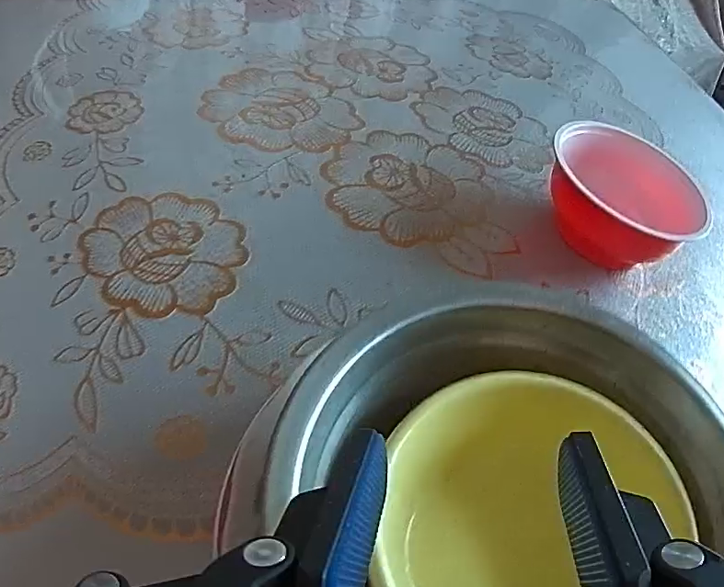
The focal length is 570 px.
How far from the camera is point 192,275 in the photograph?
0.27 meters

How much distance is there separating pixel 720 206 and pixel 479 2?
375 mm

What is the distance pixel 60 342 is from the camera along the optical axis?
234 mm

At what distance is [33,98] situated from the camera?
0.34m

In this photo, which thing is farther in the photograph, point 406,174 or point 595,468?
point 406,174

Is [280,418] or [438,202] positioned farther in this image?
[438,202]

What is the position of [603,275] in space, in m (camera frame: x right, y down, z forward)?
(0.148, -0.012, 0.328)

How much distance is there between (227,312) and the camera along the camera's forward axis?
26.2cm

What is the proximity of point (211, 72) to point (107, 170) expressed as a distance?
5.16 inches

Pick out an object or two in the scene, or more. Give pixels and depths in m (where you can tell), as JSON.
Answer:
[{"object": "bench", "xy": [15, 483], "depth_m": 0.189}, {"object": "red bowl", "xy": [626, 208]}]

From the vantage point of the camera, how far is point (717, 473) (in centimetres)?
17.2

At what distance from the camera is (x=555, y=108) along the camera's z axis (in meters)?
0.46

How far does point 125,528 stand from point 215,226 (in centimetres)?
16.3

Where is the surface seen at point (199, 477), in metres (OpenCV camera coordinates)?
(-0.066, 0.071, 0.210)

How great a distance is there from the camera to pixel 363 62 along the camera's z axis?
44.1 cm

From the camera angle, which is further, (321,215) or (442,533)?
(321,215)

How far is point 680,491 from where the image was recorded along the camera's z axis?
169 millimetres

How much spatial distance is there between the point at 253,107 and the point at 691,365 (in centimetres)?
33.0
